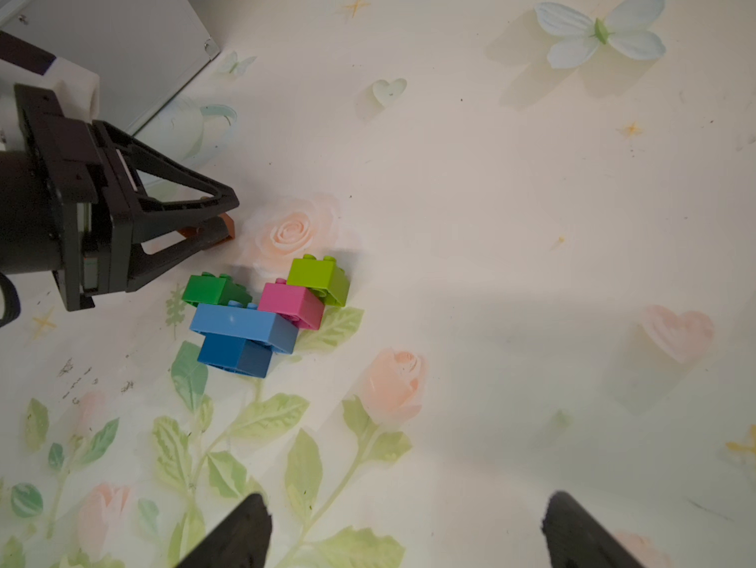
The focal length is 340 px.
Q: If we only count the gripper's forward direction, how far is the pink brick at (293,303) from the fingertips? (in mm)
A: about 140 mm
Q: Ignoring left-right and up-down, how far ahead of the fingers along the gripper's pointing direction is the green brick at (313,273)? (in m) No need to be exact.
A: about 0.15 m
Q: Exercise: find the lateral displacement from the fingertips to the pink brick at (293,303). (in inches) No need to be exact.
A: left by 3 in
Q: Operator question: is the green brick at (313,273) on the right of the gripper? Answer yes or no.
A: no
